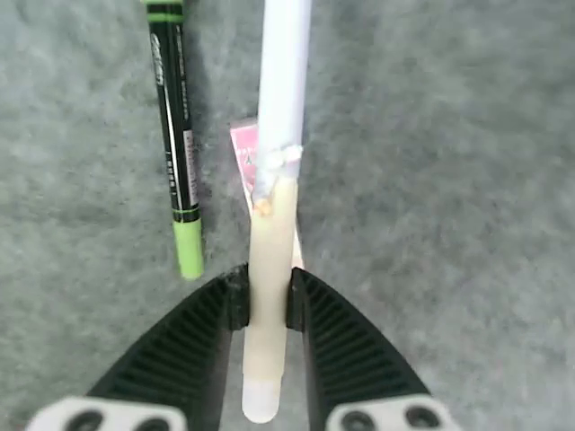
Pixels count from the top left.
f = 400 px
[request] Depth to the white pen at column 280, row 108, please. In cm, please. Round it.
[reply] 11
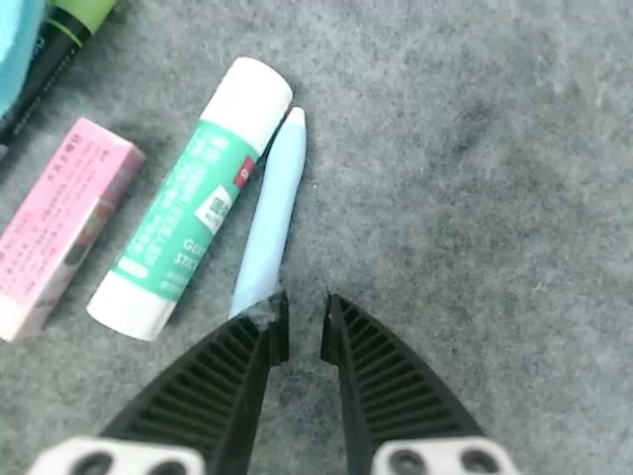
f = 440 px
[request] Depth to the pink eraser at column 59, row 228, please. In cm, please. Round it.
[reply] 11
